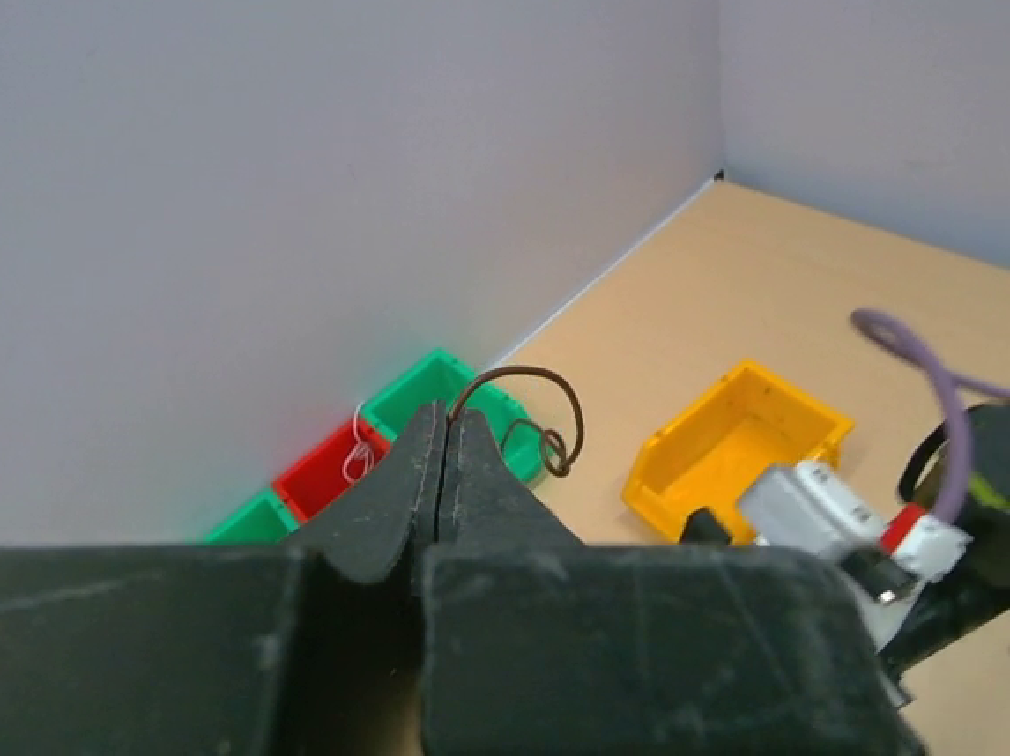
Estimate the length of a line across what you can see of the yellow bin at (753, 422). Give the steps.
Real span ≈ 18.6 cm
Edges: (655, 528), (808, 395)
Apparent span = √((808 − 655)² + (528 − 395)²) = 203 px
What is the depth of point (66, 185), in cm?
49.2
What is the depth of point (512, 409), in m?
0.727
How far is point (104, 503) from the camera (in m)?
0.620
